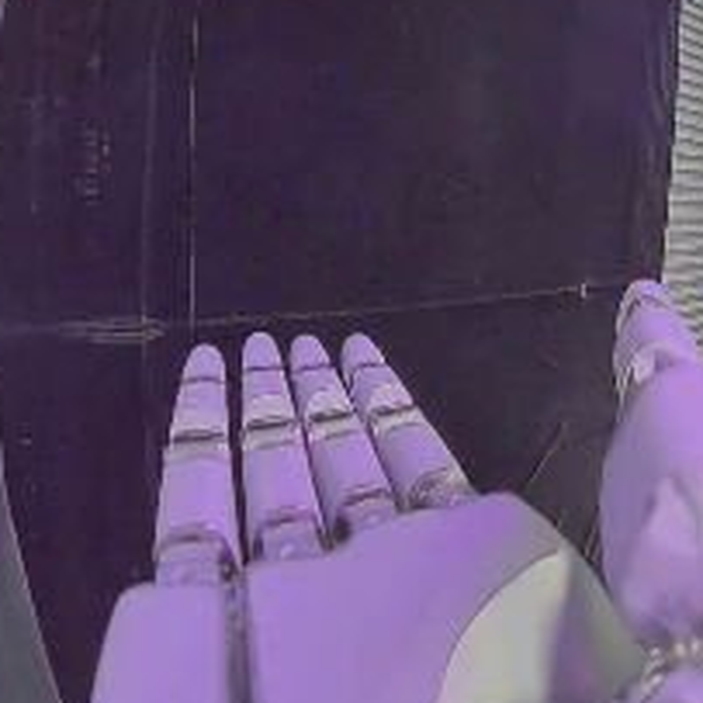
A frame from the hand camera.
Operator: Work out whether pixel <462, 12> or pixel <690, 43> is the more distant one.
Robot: Pixel <690, 43>
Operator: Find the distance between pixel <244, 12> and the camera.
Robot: 60.1 cm
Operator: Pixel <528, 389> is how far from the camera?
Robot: 81.9 cm
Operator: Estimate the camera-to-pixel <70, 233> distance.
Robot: 63.0 cm
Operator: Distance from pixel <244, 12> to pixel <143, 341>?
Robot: 40.4 cm
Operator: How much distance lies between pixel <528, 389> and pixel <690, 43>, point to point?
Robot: 82.5 cm
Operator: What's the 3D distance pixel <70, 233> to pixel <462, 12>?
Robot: 66.3 cm
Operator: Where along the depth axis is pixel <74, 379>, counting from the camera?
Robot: 66.8 cm
